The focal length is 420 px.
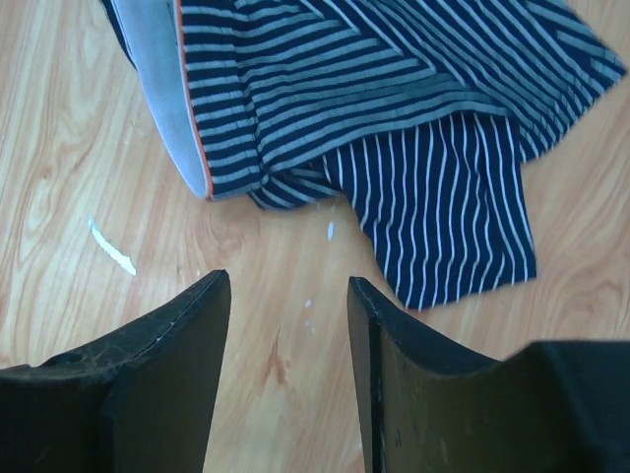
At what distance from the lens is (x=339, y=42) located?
0.183m

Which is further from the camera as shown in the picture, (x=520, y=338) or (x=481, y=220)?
(x=520, y=338)

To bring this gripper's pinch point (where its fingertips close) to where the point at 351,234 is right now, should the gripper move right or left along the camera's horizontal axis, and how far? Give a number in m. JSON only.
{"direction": "right", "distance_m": 0.028}

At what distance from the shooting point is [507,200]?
20.3 cm

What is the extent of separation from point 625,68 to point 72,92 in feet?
0.883

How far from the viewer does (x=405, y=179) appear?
0.187m

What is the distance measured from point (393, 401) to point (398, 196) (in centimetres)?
12.4

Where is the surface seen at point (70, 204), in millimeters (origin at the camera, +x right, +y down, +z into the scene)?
(-116, -15, 195)

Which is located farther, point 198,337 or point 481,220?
point 481,220

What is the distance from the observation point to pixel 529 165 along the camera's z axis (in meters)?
0.220

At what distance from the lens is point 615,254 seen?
231 mm

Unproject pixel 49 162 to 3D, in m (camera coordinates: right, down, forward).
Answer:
(-0.124, -0.035, 0.192)

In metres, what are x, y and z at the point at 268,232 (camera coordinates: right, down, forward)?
(-0.023, -0.002, 0.208)

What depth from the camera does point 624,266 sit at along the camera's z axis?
232mm

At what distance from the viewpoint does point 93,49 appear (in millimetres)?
190

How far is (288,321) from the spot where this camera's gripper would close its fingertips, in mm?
69

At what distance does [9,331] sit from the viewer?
197 millimetres

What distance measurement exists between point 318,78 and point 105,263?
0.431 feet

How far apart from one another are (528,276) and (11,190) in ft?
0.827

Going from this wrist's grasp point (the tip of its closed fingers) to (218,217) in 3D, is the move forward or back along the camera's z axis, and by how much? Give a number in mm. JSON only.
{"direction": "forward", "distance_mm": 55}

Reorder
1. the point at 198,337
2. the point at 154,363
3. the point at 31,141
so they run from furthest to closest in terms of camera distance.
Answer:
the point at 31,141
the point at 198,337
the point at 154,363

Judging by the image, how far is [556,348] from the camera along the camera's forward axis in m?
0.035

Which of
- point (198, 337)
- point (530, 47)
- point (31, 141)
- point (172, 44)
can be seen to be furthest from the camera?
point (530, 47)

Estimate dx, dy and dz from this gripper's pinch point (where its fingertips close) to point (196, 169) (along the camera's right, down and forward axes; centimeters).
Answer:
(-3.6, -4.3, 1.2)

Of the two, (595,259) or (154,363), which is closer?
(154,363)

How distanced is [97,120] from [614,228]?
0.270 m

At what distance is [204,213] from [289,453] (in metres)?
0.132
